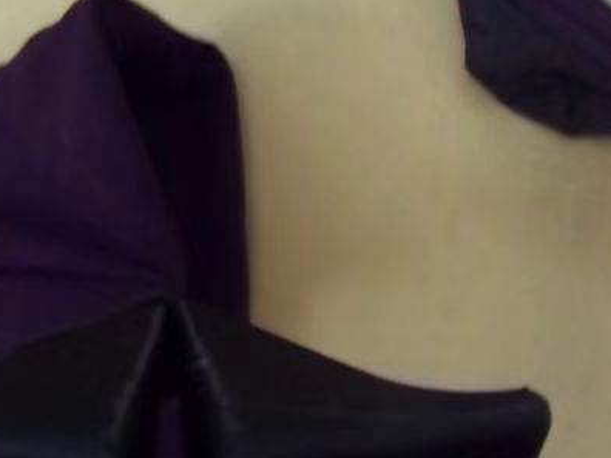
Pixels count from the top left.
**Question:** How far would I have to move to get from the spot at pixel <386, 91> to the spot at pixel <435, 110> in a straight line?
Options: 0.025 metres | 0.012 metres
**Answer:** 0.025 metres

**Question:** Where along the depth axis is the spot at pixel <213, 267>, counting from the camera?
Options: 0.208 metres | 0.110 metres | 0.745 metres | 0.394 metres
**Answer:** 0.208 metres

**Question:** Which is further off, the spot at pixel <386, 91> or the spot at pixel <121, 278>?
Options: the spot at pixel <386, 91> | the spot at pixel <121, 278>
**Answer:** the spot at pixel <386, 91>

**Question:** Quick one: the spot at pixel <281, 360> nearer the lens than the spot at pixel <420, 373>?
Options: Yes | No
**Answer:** Yes

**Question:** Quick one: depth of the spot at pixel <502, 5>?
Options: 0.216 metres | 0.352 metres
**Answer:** 0.216 metres

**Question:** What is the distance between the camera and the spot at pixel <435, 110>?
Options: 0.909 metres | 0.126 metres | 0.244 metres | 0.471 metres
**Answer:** 0.244 metres

